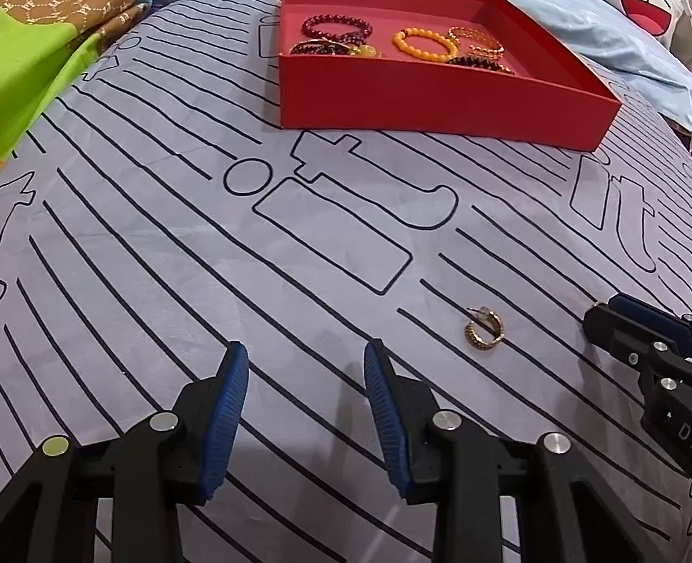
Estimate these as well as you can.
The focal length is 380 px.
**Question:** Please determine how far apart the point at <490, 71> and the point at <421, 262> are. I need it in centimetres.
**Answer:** Roughly 11.8 cm.

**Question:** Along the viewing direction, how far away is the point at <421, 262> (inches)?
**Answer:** Roughly 6.7 in.

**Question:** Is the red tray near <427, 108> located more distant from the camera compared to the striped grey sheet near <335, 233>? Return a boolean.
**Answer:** True

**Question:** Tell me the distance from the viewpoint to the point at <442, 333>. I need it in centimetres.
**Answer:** Roughly 15.5 cm.

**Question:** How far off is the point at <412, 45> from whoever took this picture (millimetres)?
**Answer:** Roughly 288 mm.

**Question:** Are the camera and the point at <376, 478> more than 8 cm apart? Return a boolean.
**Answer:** True

